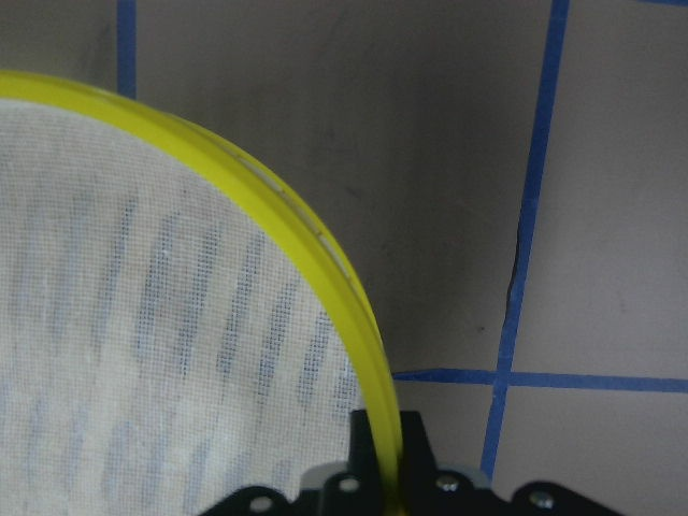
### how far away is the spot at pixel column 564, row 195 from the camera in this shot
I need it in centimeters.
30 cm.

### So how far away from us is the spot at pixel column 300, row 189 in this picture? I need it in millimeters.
290 mm.

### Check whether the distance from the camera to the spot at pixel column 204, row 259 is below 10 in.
Yes.

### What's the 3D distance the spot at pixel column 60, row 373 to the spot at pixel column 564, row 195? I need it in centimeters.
27 cm.

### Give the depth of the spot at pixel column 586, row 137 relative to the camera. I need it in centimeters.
29 cm.

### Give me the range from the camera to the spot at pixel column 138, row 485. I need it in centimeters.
17 cm.

